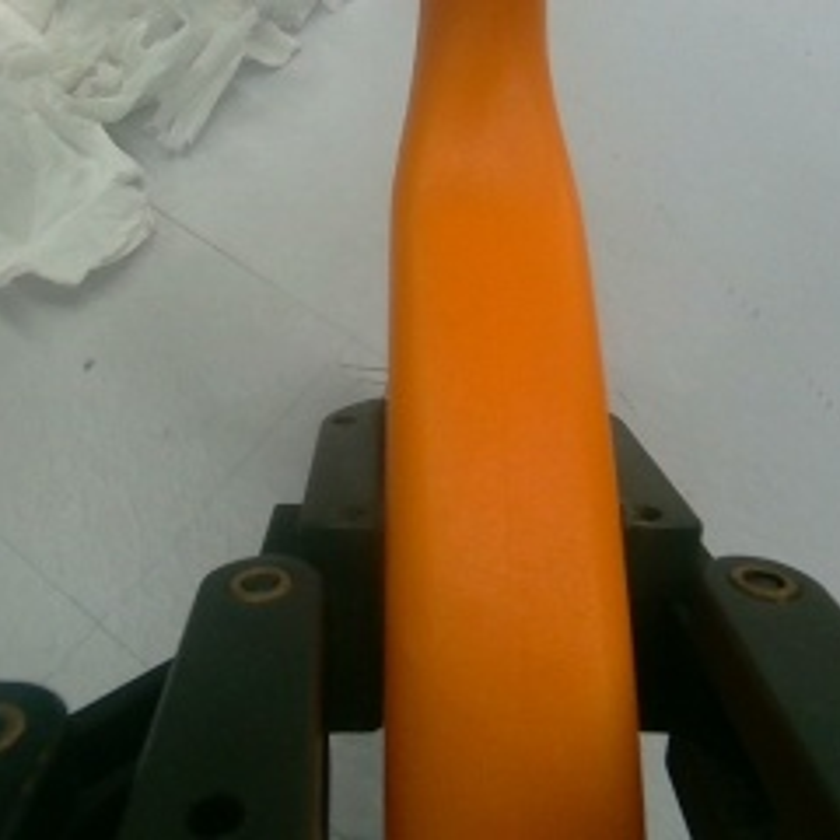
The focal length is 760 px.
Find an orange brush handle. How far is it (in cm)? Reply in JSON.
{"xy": [509, 694], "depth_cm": 6.8}
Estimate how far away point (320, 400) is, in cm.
19.3
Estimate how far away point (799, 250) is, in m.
0.211
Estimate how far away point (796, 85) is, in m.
0.237
